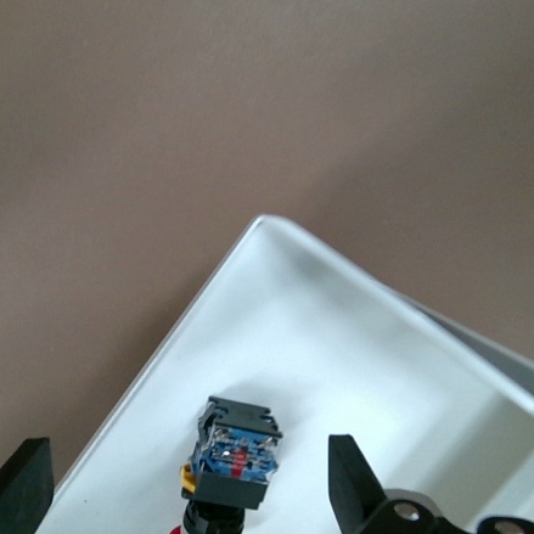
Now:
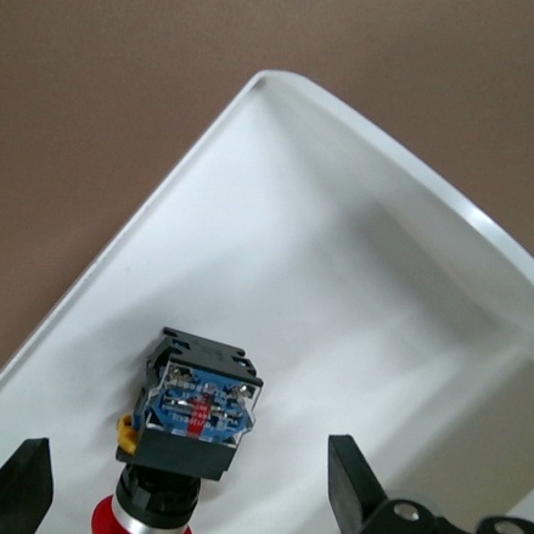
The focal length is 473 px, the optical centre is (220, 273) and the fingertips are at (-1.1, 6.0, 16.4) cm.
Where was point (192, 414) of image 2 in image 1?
[233, 461]
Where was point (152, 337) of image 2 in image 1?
[201, 404]
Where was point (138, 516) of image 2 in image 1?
out of view
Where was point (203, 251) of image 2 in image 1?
[234, 340]
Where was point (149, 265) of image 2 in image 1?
[194, 353]
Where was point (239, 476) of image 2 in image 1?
[276, 507]
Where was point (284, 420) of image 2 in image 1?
[309, 461]
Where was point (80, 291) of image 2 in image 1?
[146, 378]
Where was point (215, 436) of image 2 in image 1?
[252, 476]
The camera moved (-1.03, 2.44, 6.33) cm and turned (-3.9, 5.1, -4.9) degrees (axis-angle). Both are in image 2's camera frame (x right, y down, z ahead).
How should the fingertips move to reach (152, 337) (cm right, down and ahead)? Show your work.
In image 1: (201, 404)
Lens distortion: small
With the camera's turn undone = (201, 404) rotated by (3.9, -5.1, 4.9) degrees = (150, 367)
Shift in y = 367 - 337 = 30 px
Pixels from centre = 367 - 273 = 94 px
Depth = (focal length · move down - pixels from centre · move ahead) / shift = (473 · 2.44 - 94 · 6.33) / 30 = (1154.12 - 595.02) / 30 = 559.1 / 30 = 18.6 cm
Right of the camera = (x - centre x) · depth / focal length = (152 - 220) · 18.6 / 473 = -2.7 cm
Down from the camera = (y - centre y) · depth / focal length = (337 - 273) · 18.6 / 473 = 2.5 cm
Offset = (right, down, depth) - fingertips = (-2.7, 2.5, 18.6) - (-1.1, 6.0, 16.4) = (-1.6, -3.5, 2.2) cm
Would closing now pinch that exact spot? no
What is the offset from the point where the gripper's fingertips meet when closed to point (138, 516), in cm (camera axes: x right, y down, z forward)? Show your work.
In image 1: out of view, so can't triangulate
Depth by eye ≈ 15.6 cm
Right of the camera = (x - centre x) · depth / focal length = (138 - 220) · 15.6 / 473 = -2.7 cm
Down from the camera = (y - centre y) · depth / focal length = (516 - 273) · 15.6 / 473 = 8.0 cm
Offset = (right, down, depth) - fingertips = (-2.7, 8.0, 15.6) - (-1.1, 6.0, 16.4) = (-1.6, 2.0, -0.8) cm
Would closing now pinch that exact spot? no
